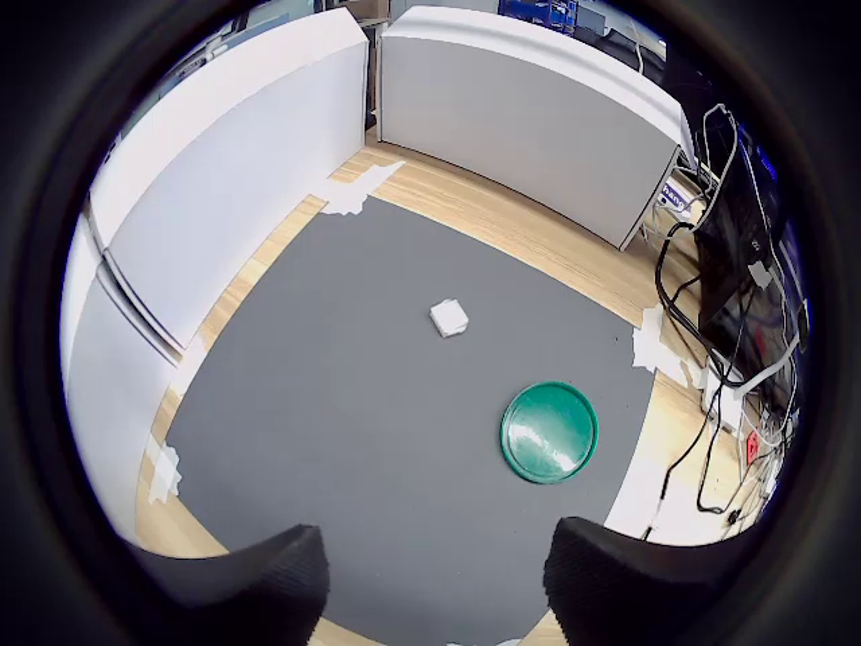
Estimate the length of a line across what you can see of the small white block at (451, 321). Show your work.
Actual size ≈ 3.0 cm
Edge pixels: (441, 302), (457, 333)
Apparent size = √((457 - 441)² + (333 - 302)²) = 35 px
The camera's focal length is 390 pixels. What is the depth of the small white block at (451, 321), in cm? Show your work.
Distance = focal length · actual size / apparent size = 390 · 3.0 / 35 = 33.4 cm
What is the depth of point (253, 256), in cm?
35.0
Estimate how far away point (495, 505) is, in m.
0.26
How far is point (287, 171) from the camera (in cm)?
32.8
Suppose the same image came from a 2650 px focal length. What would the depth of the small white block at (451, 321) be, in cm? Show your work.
Distance = focal length · actual size / apparent size = 2650 · 3.0 / 35 = 227.1 cm
